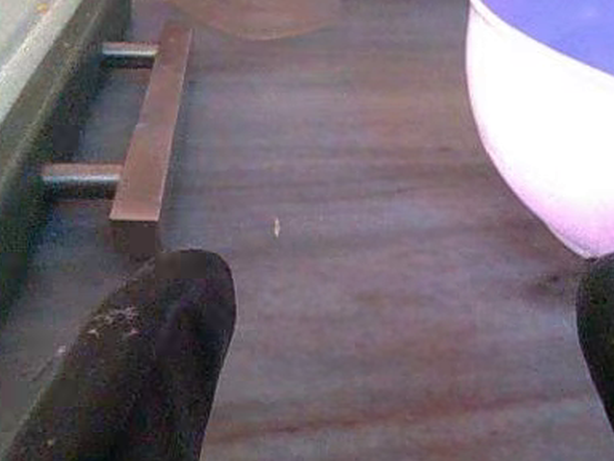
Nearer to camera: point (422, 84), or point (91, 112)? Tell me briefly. Point (91, 112), it seems.
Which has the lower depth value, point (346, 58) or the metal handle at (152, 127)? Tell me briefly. The metal handle at (152, 127), it seems.
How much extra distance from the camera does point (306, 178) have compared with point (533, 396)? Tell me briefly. 68 millimetres, approximately.
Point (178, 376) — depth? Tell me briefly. Depth: 77 millimetres.
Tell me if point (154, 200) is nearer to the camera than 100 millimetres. Nope.
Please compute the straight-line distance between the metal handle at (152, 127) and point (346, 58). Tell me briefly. Just about 129 millimetres.
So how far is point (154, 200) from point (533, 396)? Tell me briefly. I get 101 millimetres.
